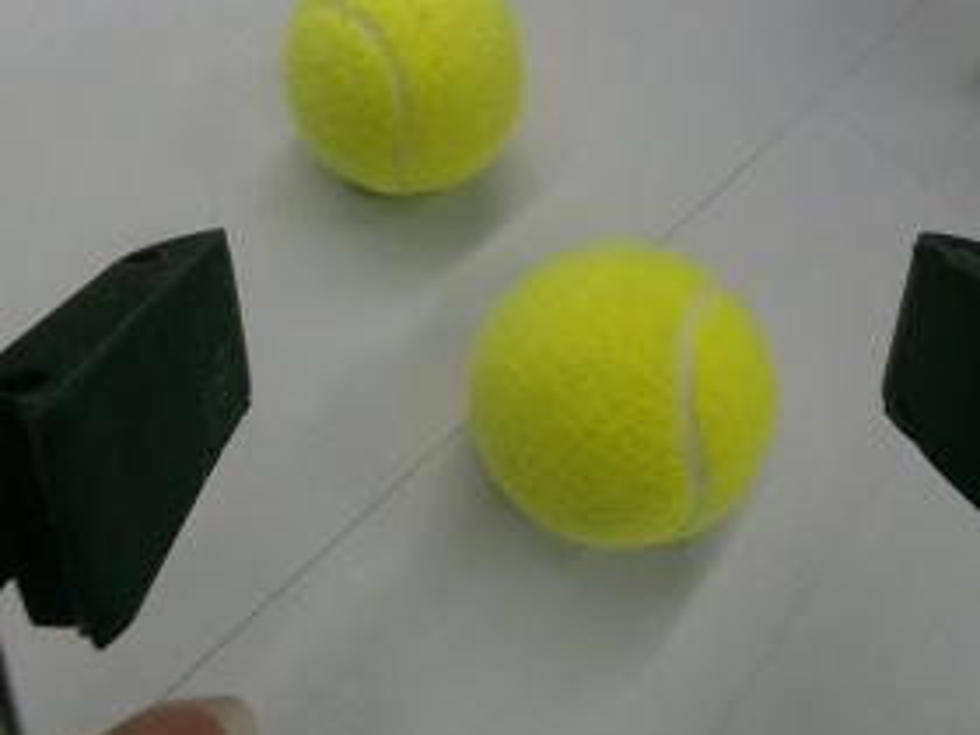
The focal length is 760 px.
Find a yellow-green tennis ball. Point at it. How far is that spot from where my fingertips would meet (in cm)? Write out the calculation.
Where the fingertips would meet: at (551, 302), depth ~ 10.8 cm
Yellow-green tennis ball: at (400, 64), depth ~ 18.2 cm
Ahead = object depth - fingertip depth = 18.2 - 10.8 = 7.4 cm
Right of the fingertips ~ -3.3 cm
Down from the fingertips ~ -6.1 cm
Total distance = sqrt(ahead**2 + right**2 + down**2) = sqrt(7.4**2 + (-3.3)**2 + (-6.1)**2) = 10.1 cm
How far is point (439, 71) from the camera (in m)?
0.185
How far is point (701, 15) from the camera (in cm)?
30.4
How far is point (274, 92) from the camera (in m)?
0.243
